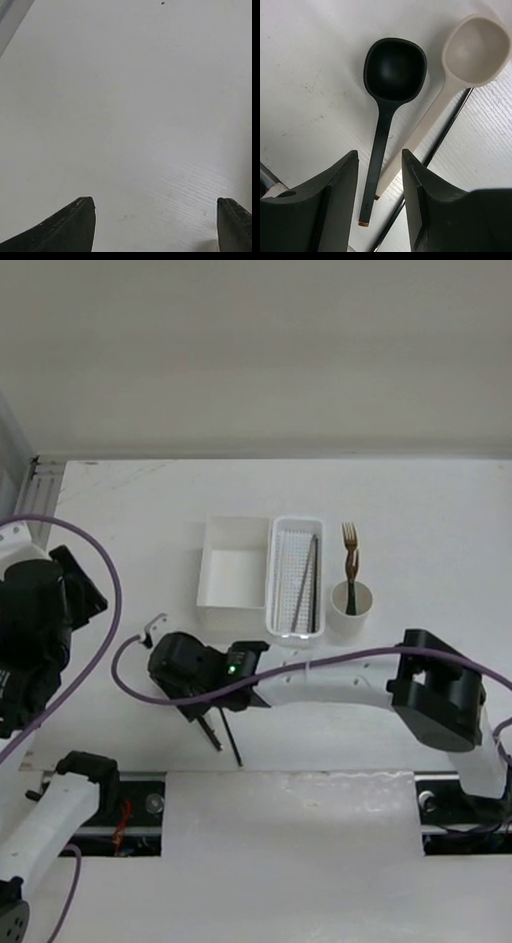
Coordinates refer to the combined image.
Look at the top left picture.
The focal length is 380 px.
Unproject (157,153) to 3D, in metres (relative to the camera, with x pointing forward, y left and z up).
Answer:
(0.427, -0.037, -0.032)

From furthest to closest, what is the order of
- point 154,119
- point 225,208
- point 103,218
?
point 154,119
point 103,218
point 225,208

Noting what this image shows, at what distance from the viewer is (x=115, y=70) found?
45.1 cm

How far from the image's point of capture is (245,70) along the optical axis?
18.68 inches

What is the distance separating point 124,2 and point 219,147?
212mm

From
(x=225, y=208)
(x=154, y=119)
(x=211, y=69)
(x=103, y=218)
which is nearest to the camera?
(x=225, y=208)

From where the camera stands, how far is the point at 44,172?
406 millimetres

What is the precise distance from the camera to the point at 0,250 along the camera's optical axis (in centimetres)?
9.3

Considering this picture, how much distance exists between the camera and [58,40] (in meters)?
0.453

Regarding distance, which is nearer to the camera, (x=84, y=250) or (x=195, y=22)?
(x=84, y=250)

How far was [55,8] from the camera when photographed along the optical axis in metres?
0.464

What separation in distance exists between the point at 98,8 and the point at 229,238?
1.331ft

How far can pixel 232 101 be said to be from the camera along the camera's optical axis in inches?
18.08

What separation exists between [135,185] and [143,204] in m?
0.023

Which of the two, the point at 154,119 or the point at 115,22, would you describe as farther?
the point at 115,22

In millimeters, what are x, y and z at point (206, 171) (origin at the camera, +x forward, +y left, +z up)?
(428, -94, -54)

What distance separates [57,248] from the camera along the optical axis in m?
0.101

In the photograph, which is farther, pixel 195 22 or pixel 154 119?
pixel 195 22

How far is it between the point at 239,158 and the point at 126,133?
0.451ft

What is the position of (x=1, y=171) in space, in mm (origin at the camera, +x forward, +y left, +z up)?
(401, 128, -49)

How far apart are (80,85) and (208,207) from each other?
20.1cm

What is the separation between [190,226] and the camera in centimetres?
40.7
